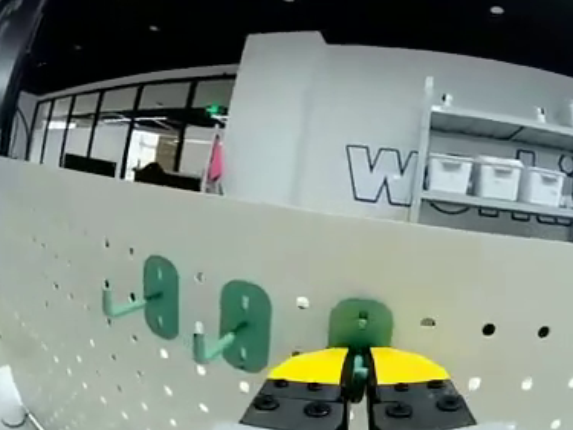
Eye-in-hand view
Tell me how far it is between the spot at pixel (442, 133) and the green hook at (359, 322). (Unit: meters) It comes to 2.51m.
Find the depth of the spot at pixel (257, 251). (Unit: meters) 0.14m, roughly.
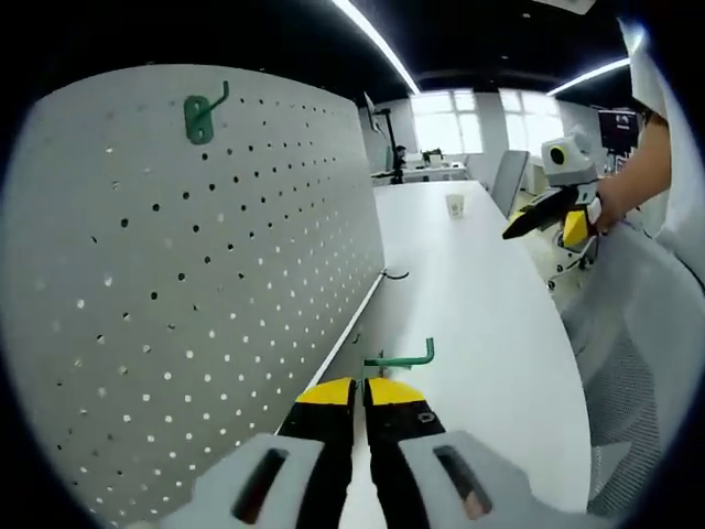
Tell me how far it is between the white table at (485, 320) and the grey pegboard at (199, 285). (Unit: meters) It comes to 0.37m.
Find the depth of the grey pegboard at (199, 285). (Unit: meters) 0.14m, roughly.
